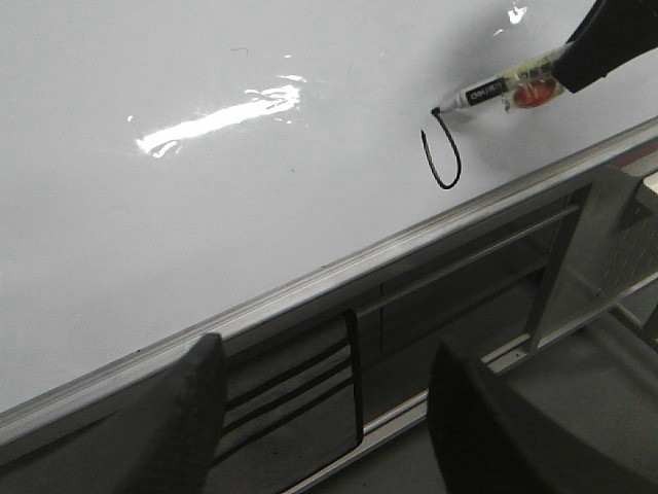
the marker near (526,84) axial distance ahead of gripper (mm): 255
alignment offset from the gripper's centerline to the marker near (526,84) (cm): right: 13.6; up: 4.1
